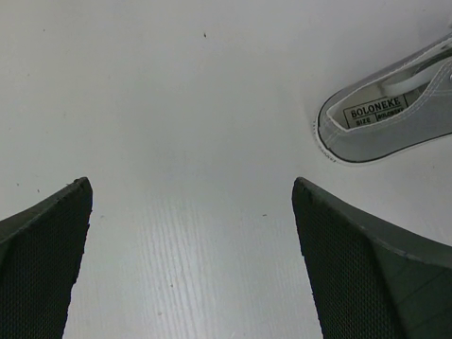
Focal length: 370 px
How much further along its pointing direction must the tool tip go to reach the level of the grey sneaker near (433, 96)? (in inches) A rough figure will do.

4 in

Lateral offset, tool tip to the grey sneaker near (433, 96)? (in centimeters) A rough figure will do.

right by 17 cm

